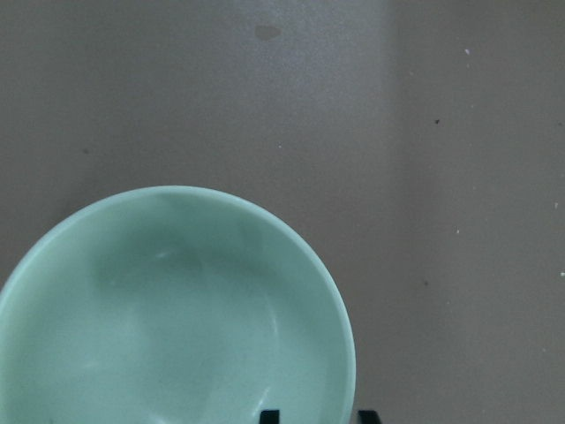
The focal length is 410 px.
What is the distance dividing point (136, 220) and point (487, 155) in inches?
7.12

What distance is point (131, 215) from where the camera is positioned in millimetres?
161

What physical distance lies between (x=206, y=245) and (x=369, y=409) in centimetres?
11.7

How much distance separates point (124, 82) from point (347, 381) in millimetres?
177

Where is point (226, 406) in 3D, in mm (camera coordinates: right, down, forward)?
(-27, 94, 195)

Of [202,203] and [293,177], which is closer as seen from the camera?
[202,203]

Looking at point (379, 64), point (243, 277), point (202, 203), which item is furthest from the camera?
point (379, 64)

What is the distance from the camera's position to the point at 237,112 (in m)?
0.213

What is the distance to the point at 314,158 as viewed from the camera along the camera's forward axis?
213mm

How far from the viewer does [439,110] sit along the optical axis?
0.220 metres

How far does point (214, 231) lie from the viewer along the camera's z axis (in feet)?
0.575

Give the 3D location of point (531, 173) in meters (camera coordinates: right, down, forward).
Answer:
(0.134, -0.020, 0.220)

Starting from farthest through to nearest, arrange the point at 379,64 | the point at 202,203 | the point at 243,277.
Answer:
the point at 379,64
the point at 243,277
the point at 202,203

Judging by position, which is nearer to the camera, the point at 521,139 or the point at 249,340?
the point at 249,340

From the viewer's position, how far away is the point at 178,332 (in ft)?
0.647

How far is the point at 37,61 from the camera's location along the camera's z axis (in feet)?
0.683

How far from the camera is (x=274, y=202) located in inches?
8.28

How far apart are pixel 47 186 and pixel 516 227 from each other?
244 millimetres

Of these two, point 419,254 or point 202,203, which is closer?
point 202,203

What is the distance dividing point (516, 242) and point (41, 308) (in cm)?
22.7

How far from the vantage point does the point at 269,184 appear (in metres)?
0.211

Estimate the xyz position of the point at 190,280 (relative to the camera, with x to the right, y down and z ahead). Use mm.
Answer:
(-46, 34, 199)

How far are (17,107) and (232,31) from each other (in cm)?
11.6
